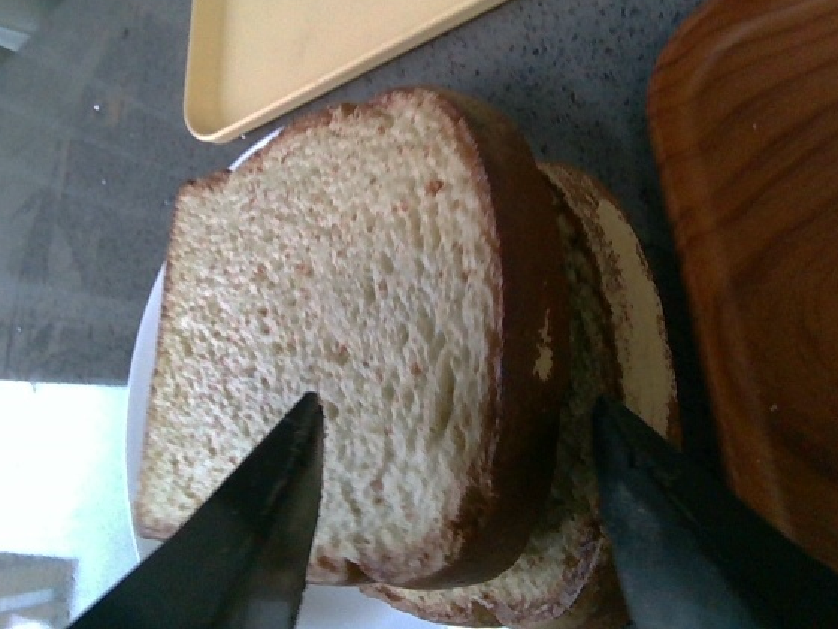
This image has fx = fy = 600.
The plate at pixel (767, 91) to the right of the gripper? Reply YES or NO. -> YES.
To get to the plate at pixel (767, 91) in this view, which way must the slice at pixel (362, 269) slide, left or right? -> Right.
If the robot picked up the plate at pixel (767, 91), which way would it have to carry it in the image to reach the slice at pixel (362, 269), down or up? -> Down.
